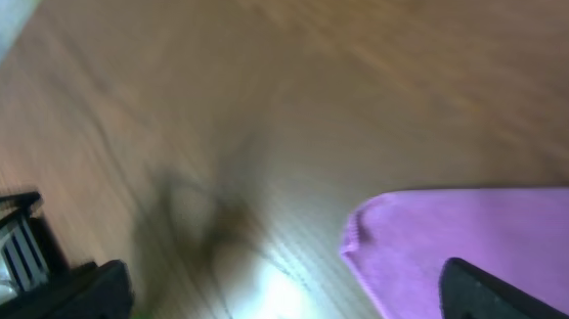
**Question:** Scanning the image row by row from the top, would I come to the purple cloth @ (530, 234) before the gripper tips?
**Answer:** yes

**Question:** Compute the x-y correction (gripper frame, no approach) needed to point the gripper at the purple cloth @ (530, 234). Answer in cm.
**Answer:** 16.7 centimeters to the right and 6.4 centimeters down

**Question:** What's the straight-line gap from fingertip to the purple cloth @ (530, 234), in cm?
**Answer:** 21.0 centimeters

